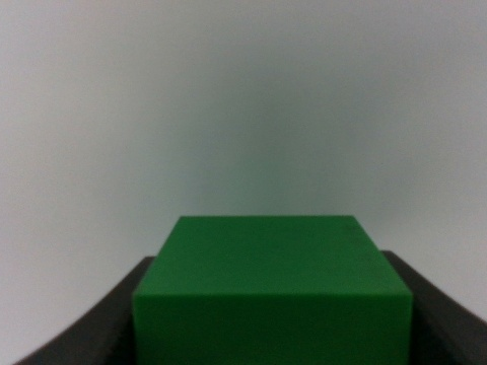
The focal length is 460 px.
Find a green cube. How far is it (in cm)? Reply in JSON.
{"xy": [268, 289], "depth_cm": 9.2}
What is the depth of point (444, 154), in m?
0.180
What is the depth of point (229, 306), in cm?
9.0
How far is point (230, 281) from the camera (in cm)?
9.6
